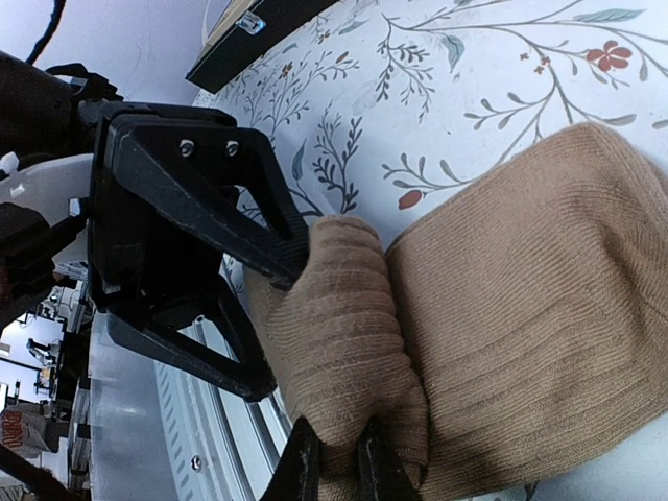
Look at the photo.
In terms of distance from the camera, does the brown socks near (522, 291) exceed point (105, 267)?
no
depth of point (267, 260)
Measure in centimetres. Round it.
10 centimetres
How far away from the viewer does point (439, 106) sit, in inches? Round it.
5 inches
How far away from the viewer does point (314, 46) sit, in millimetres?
247 millimetres
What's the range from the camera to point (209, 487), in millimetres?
158 millimetres
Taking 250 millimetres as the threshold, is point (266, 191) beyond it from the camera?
no
